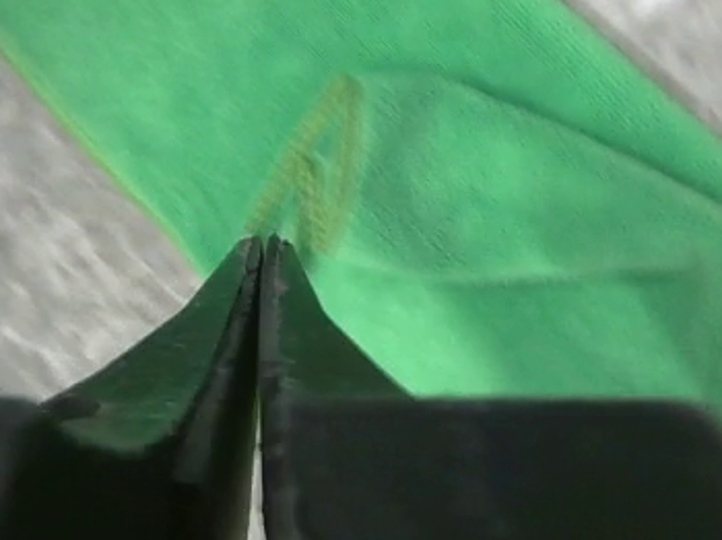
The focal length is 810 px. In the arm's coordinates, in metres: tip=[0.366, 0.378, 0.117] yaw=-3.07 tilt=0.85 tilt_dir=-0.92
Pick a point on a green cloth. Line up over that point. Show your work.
Green cloth: pixel (283, 40)
Where the gripper would land: (446, 173)
Offset right in the picture ≈ -0.053 m
Offset up in the picture ≈ 0.035 m
Picture right, in the arm's axes = (cos(yaw), sin(yaw)) = (cos(-3.07), sin(-3.07)) = (-0.997, -0.072)
Picture up, in the arm's axes = (-sin(yaw), cos(yaw)) = (0.072, -0.997)
Move = offset right × picture right + offset up × picture up = -0.053 × (-0.997, -0.072) + 0.035 × (0.072, -0.997) = (0.055, -0.031) m
Goal = tip + move = (0.366, 0.378) + (0.055, -0.031) = (0.421, 0.347) m
Length of the move = √(0.055² + (-0.031)²) = 0.063 m
Already lined up (within 0.02 m)? 0.063 ≥ 0.02, so no
